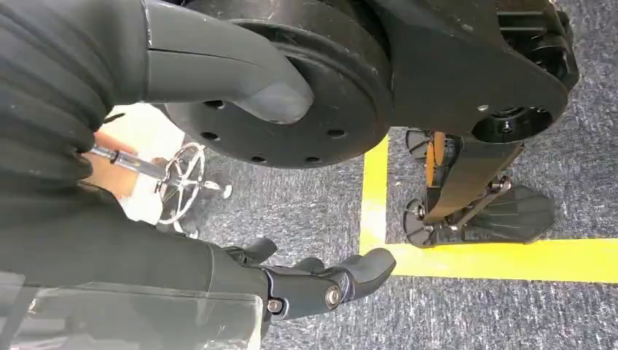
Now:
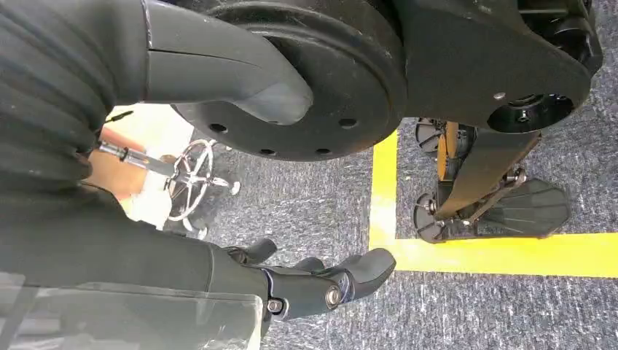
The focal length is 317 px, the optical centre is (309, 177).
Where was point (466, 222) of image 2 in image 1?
[453, 228]
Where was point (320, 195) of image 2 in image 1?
[311, 199]
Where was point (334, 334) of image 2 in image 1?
[324, 338]
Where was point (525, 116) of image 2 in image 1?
[507, 127]
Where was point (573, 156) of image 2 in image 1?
[557, 164]
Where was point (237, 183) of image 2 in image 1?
[229, 187]
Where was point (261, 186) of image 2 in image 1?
[253, 190]
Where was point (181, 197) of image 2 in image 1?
[172, 201]
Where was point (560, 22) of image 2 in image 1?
[539, 39]
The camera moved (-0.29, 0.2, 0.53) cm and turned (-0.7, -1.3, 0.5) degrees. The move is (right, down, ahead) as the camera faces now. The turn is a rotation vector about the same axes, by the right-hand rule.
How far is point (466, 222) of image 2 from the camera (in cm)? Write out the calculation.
Same point in image 1: (453, 228)
Lens distortion: small
Corrected for the turn = (453, 228) rotated by (0.7, 1.3, -0.5) degrees = (462, 223)
Shift in x = 462 - 466 = -4 px, too small to triangulate
Depth: about 55.3 cm
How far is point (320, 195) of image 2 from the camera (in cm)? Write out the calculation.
Same point in image 1: (311, 199)
Lens distortion: small
Corrected for the turn = (311, 199) rotated by (0.7, 1.3, -0.5) degrees = (318, 195)
Shift in x = 318 - 320 = -2 px, too small to triangulate
Depth: about 89.3 cm
